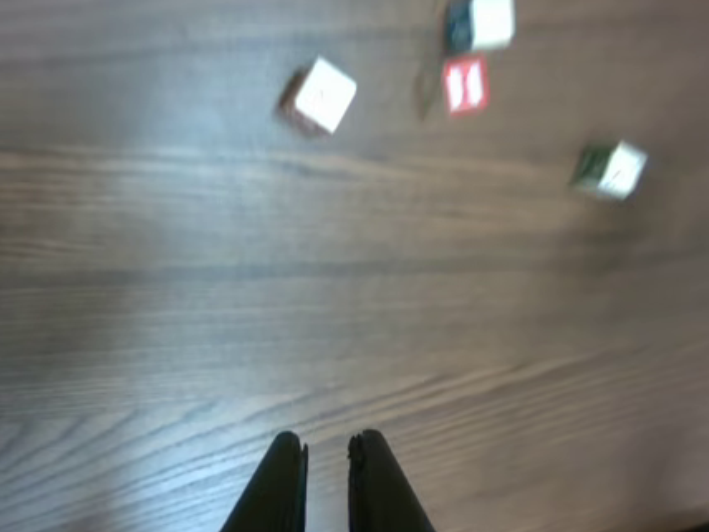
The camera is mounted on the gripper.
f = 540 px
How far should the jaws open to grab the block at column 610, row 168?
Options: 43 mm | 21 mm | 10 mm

43 mm

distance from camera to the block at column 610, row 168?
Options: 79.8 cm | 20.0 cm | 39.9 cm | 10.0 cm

39.9 cm

